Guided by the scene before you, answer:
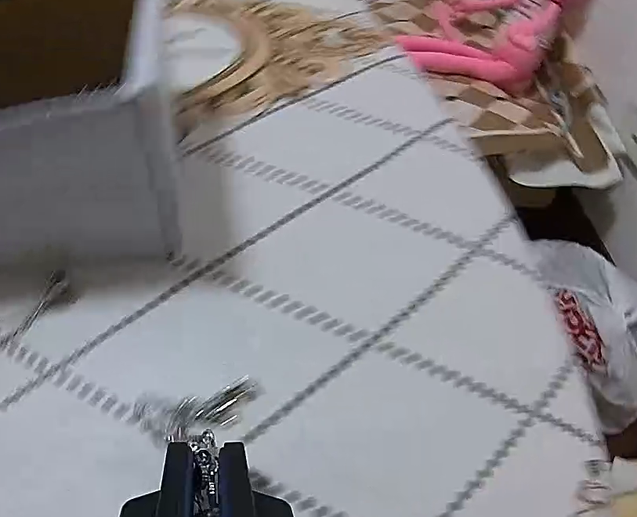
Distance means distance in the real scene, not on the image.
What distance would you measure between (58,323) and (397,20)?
828mm

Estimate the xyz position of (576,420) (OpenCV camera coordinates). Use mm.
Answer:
(95, 51, 148)

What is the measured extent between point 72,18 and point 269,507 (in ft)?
0.736

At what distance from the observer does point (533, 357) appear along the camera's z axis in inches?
6.34

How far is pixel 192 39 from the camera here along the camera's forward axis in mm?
272

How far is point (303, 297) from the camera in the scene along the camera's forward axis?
0.539 ft

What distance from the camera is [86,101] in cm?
11.3

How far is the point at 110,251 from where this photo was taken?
16.1 centimetres

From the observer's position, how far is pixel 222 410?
13.7cm

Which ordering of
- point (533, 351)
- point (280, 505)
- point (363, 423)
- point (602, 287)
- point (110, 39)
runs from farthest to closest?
point (602, 287)
point (110, 39)
point (533, 351)
point (363, 423)
point (280, 505)

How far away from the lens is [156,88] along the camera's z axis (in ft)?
0.389

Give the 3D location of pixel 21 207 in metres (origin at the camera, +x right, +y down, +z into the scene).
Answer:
(-0.094, -0.019, 0.134)

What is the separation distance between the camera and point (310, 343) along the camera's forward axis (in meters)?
0.154

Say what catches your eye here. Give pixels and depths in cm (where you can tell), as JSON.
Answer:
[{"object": "pink plush toy", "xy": [506, 29]}, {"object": "white bag", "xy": [600, 334], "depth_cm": 49.7}, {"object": "silver chain", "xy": [199, 432]}]

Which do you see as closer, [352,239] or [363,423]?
[363,423]

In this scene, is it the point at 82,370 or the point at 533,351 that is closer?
the point at 82,370

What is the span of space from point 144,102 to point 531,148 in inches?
24.58

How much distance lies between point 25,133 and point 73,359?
7.5 centimetres
